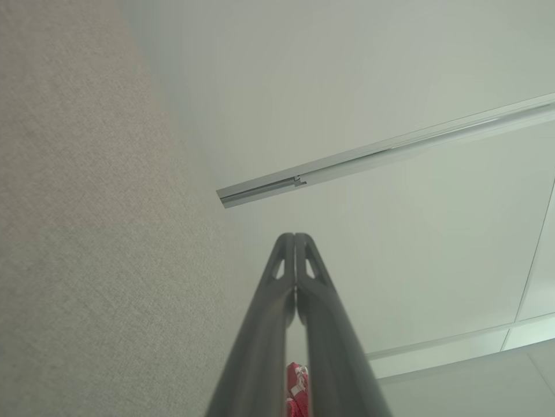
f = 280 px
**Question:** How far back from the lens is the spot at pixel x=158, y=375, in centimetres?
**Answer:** 21.2 cm.

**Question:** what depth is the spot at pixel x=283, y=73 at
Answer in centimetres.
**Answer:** 65.3 cm.

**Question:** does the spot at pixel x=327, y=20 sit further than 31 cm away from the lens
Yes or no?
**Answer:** Yes.

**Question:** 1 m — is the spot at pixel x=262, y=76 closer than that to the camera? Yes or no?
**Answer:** Yes.

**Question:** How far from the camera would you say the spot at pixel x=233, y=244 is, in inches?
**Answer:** 16.8 in.

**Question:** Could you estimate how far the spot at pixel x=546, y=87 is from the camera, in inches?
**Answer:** 25.4 in.

